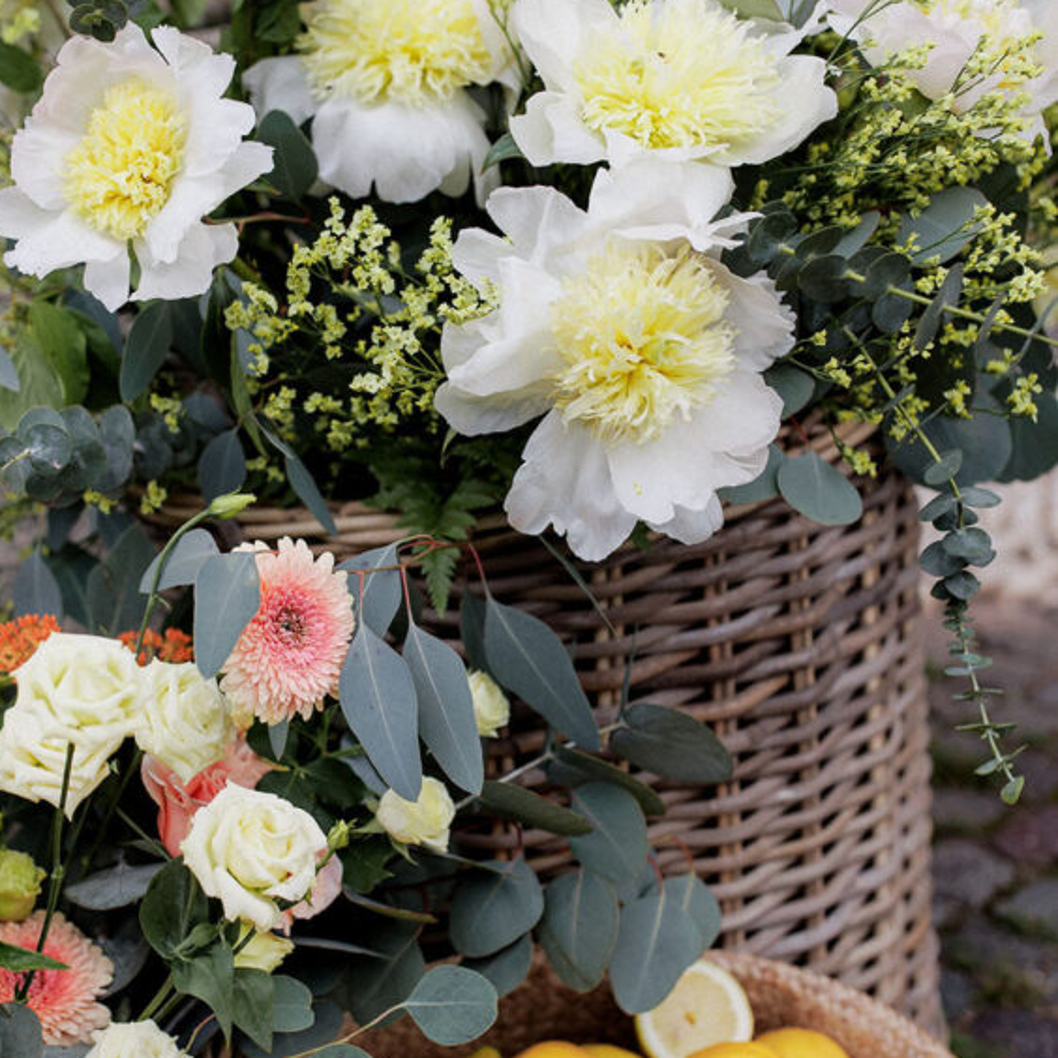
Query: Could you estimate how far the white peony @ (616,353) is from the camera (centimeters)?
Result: 85.5
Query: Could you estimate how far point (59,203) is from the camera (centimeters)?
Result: 91.4
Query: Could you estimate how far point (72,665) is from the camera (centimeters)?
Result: 83.1
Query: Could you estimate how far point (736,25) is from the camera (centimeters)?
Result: 90.3
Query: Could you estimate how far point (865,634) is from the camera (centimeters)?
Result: 109.7
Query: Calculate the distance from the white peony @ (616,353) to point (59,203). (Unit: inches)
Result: 9.8
